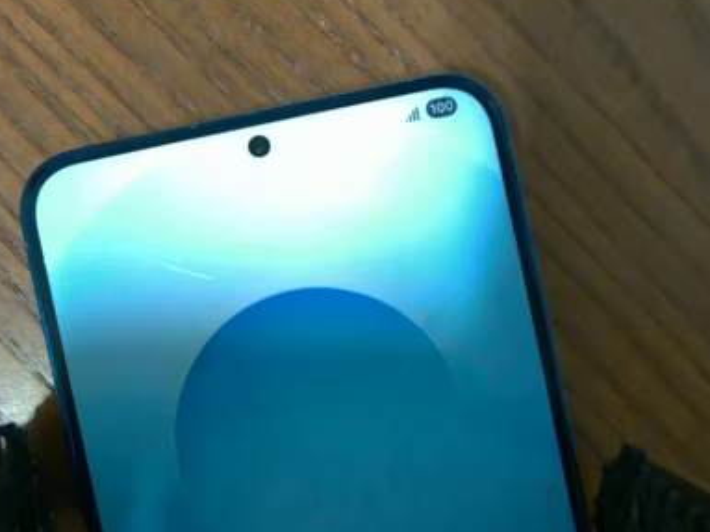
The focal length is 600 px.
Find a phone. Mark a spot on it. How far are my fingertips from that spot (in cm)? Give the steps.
Where the fingertips would meet: at (308, 492), depth ≈ 9.5 cm
Phone: at (282, 262), depth ≈ 9.3 cm
Forward = object depth - fingertip depth = 9.3 - 9.5 = -0.2 cm
Right of the fingertips ≈ -0.4 cm
Down from the fingertips ≈ -3.6 cm
Straight-line distance = √(forward² + right² + down²) = √((-0.2)² + (-0.4)² + (-3.6)²) = 3.6 cm
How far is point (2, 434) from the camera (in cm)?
9.5
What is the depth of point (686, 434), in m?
0.100
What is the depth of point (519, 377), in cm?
9.5
